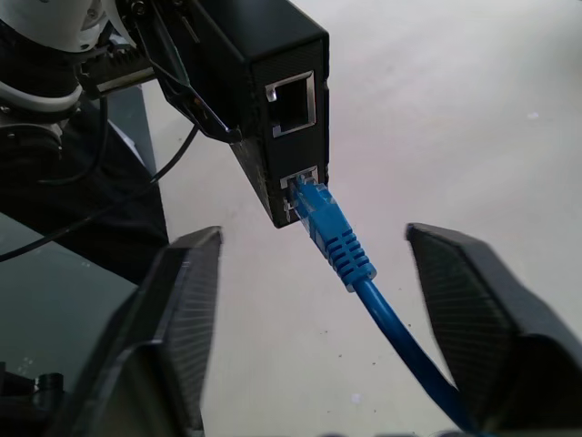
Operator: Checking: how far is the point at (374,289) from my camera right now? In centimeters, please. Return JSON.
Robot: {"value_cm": 8.8}
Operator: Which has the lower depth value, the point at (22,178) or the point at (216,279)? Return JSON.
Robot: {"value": "point at (216,279)"}
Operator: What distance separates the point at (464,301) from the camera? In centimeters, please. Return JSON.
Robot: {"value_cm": 7.3}
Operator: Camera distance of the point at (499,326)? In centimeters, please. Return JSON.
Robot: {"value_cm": 6.2}
